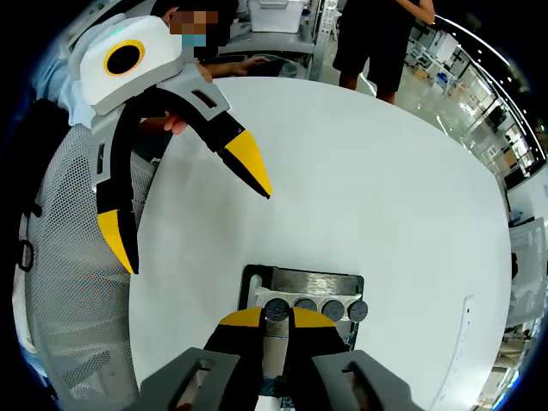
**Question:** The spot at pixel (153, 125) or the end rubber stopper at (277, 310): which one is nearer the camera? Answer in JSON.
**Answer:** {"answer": "end rubber stopper at (277, 310)"}

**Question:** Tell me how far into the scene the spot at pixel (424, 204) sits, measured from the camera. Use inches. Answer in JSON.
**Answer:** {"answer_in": 9.0}

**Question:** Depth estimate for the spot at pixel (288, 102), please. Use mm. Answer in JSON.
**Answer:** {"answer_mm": 291}

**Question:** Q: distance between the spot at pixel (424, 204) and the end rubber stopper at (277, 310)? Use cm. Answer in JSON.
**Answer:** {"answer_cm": 28.8}

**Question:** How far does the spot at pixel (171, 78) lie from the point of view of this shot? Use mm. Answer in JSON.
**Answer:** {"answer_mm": 98}

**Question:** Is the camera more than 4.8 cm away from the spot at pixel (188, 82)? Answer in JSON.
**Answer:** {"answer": true}

